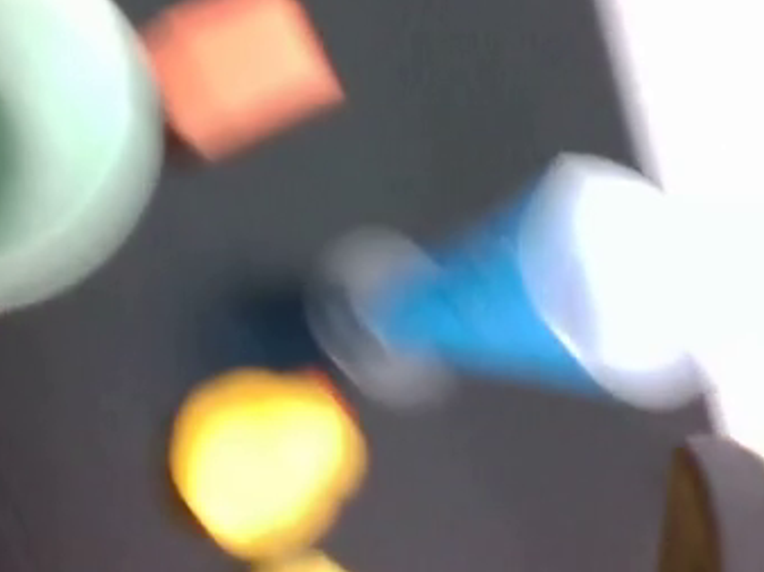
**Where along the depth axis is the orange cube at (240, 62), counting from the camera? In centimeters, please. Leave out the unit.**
46.6

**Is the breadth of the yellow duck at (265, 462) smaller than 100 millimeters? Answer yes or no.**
Yes.

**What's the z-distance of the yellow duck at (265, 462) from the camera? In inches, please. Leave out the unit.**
18.5

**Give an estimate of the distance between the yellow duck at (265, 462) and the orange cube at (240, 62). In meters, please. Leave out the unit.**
0.138

